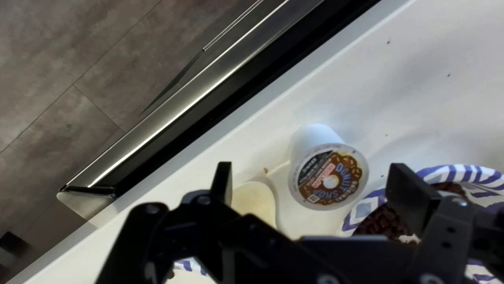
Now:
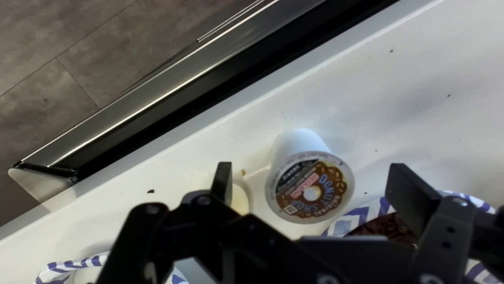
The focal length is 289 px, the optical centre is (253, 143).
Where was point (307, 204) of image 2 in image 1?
[327, 192]
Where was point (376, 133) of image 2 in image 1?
[384, 119]
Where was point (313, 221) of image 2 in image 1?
[335, 207]
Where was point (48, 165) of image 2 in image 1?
[89, 186]
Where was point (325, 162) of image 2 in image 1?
[339, 152]
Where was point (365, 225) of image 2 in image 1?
[385, 205]
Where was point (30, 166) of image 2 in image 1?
[74, 188]
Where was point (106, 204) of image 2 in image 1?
hidden
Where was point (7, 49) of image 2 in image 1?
[28, 82]
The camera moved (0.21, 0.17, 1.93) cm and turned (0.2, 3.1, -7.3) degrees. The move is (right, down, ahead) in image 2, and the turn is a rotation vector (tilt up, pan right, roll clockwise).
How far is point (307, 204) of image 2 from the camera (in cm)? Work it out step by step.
Same point in image 1: (327, 192)
Lens distortion: small
Corrected for the turn = (327, 192) rotated by (-0.2, -3.1, 7.3) degrees = (304, 200)
Disparity in y = 200 - 204 = -4 px, too small to triangulate
Depth ≈ 16.3 cm
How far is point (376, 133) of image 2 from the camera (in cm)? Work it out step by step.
Same point in image 1: (384, 119)
Lens distortion: small
Corrected for the turn = (384, 119) rotated by (-0.2, -3.1, 7.3) degrees = (367, 136)
Disparity in x = 367 - 376 = -9 px, too small to triangulate
Depth ≈ 19.7 cm
